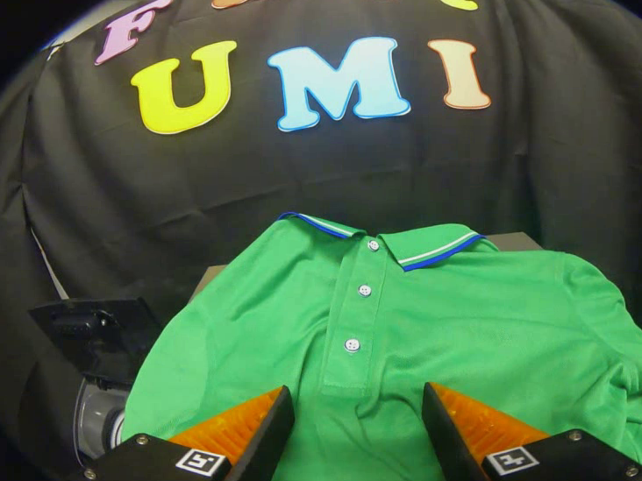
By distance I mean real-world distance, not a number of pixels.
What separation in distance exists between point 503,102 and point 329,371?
0.968 m

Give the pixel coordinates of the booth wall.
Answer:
[586, 123]

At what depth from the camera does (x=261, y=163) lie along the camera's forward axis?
30.17 inches

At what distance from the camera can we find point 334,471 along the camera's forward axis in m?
0.093

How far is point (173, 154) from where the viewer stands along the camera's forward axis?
729 mm

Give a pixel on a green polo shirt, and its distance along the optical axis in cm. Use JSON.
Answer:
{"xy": [410, 324], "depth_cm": 17.2}

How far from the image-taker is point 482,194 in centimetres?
79.0

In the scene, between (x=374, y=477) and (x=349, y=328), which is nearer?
(x=374, y=477)

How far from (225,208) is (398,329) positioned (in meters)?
0.735

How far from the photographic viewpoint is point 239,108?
0.704 meters

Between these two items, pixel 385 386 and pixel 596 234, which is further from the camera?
pixel 596 234

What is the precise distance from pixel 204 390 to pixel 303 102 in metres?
0.773

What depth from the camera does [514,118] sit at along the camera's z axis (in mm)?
684

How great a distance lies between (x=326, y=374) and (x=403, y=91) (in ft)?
2.640

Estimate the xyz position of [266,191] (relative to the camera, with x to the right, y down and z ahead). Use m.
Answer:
(-0.157, -0.160, 0.794)

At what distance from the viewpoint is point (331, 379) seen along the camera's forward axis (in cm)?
14.6

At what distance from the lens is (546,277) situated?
0.183 metres

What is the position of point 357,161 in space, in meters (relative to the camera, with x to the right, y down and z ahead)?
(0.093, -0.252, 0.764)

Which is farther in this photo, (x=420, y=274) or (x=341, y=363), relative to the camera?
(x=420, y=274)
